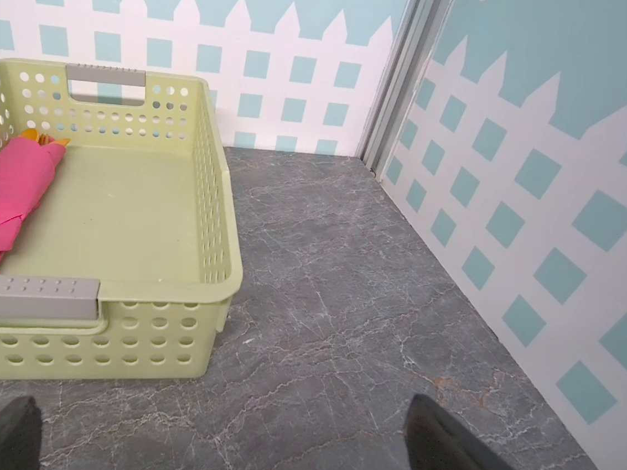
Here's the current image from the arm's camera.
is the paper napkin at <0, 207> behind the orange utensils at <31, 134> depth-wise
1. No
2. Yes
1

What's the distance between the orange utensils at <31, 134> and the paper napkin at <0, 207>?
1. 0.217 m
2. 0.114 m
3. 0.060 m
2

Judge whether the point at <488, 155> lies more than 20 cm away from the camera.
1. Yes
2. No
1

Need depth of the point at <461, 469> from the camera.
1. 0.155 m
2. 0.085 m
2

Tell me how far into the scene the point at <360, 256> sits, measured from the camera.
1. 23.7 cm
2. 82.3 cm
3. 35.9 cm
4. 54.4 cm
3

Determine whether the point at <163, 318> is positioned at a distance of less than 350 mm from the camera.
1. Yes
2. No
1

